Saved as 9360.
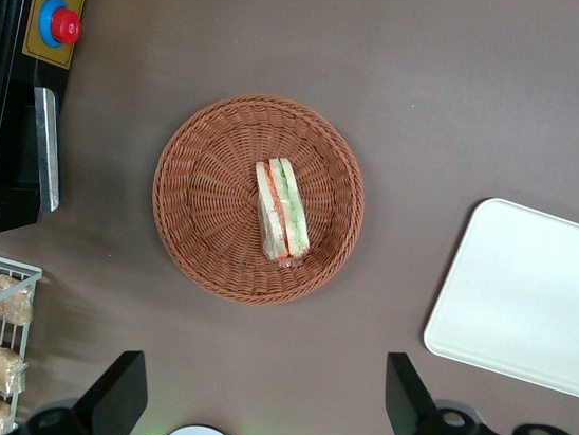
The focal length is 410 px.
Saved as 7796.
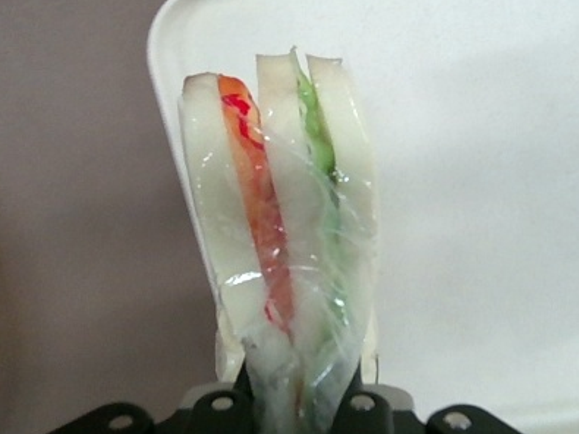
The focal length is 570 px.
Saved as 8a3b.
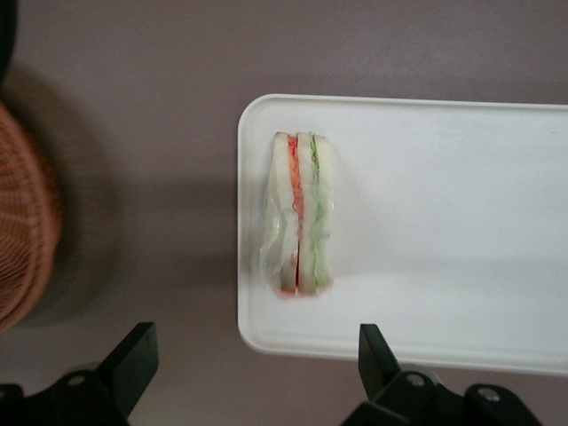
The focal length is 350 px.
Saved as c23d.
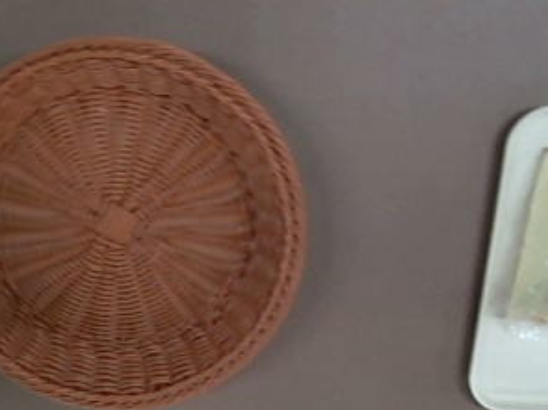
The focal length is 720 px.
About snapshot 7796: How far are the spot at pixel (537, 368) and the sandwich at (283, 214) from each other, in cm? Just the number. 21.6
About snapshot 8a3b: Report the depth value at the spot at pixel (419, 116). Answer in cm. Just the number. 30.3
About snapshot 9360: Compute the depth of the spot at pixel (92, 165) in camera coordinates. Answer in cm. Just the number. 62.9
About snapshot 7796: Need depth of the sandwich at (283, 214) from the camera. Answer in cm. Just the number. 13.9
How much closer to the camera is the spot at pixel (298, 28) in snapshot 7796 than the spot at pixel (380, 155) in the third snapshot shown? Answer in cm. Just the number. 4.7
